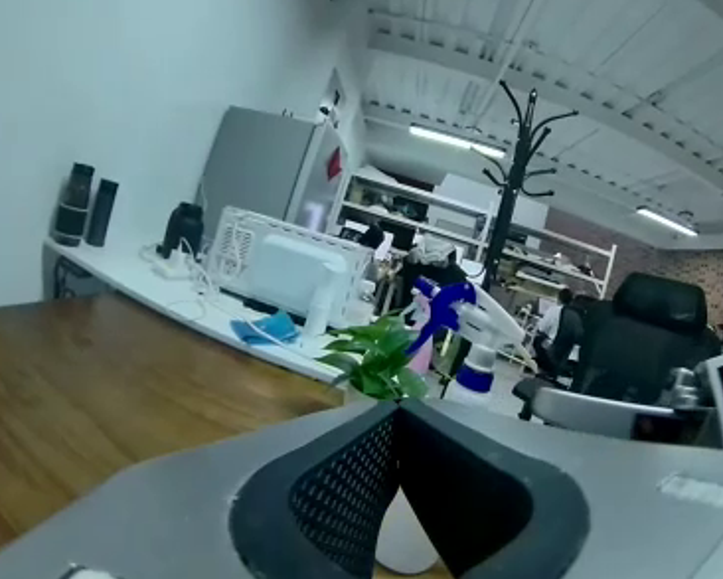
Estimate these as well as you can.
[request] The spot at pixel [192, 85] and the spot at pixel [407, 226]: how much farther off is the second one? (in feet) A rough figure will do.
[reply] 8 feet
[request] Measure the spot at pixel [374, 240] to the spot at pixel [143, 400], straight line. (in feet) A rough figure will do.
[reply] 8 feet
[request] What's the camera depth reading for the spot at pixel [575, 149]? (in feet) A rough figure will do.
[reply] 9 feet
